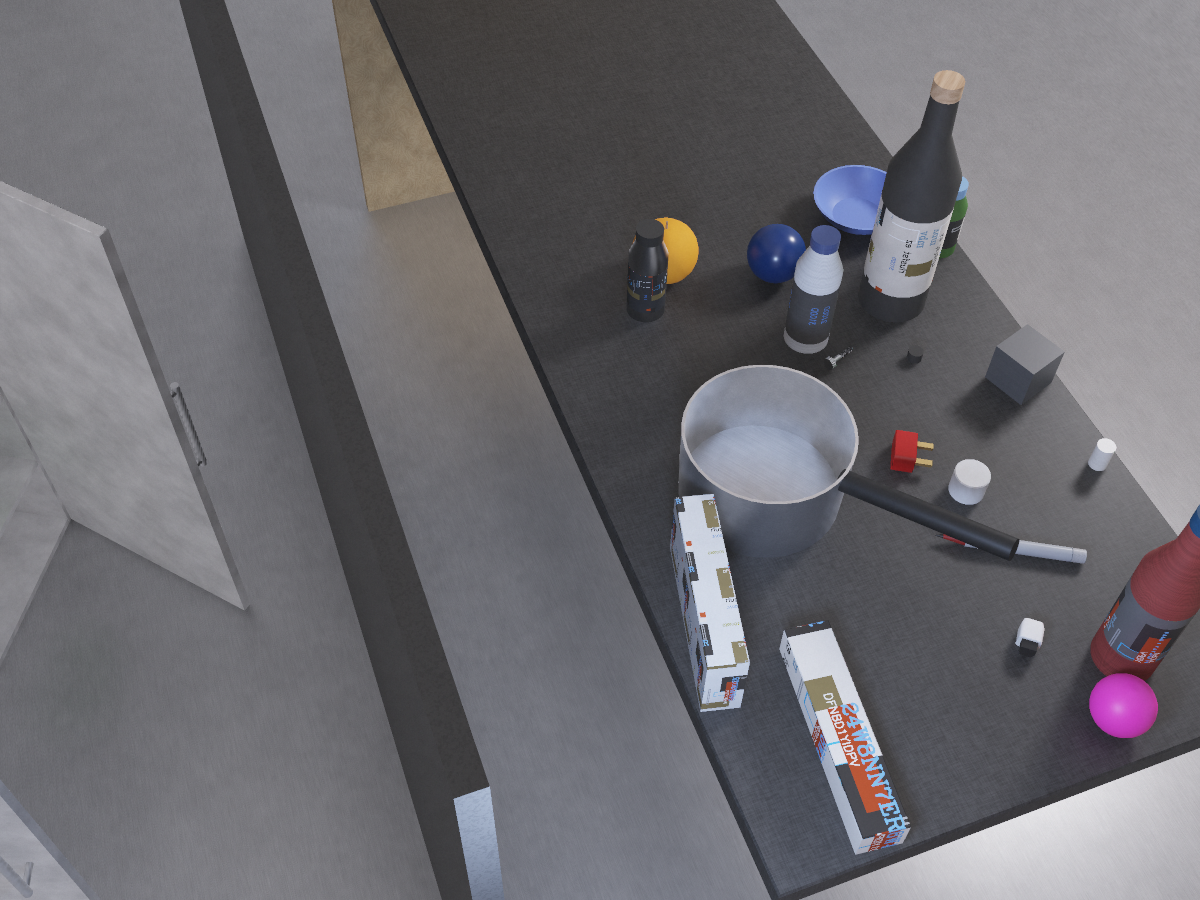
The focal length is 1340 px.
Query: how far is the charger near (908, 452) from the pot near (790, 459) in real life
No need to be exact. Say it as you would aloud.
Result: Twelve centimetres.
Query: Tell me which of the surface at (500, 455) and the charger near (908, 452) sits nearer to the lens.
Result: The charger near (908, 452).
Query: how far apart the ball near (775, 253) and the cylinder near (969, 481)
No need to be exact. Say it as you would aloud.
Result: Thirty-four centimetres.
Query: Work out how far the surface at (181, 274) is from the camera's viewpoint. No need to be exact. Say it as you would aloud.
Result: Two hundred forty-eight centimetres.
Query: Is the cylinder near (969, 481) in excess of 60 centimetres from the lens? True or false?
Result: True.
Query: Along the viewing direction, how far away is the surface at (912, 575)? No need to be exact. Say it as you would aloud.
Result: One hundred thirty centimetres.
